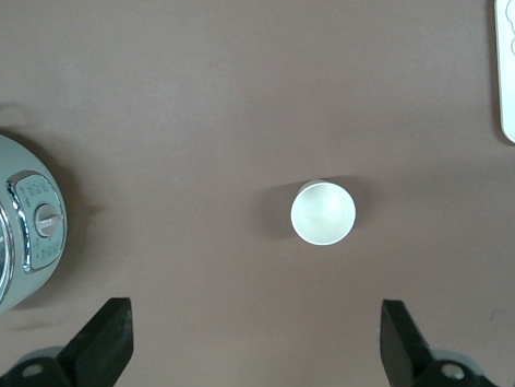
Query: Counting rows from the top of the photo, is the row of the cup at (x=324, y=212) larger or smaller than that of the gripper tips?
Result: smaller
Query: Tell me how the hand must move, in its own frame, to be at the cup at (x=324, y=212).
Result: right 2.5 in, down 1.3 in, forward 14.6 in
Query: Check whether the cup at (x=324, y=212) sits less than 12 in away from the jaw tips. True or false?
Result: false
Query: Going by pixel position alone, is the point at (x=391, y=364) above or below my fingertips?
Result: below
